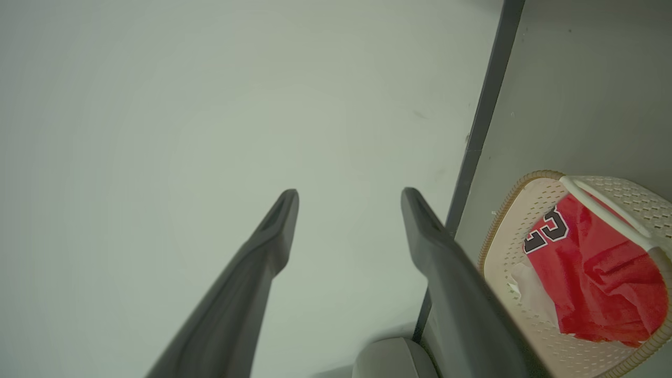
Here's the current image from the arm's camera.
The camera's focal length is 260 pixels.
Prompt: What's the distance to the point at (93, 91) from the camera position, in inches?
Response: 17.3 inches.

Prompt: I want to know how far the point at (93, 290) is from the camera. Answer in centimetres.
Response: 67.9 centimetres.

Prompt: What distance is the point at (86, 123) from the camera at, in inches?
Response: 18.2 inches.

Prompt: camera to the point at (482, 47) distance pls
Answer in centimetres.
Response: 51.5 centimetres.

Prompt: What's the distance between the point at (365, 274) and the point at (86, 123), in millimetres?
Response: 792 millimetres.

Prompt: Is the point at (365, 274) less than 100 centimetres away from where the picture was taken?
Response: Yes.

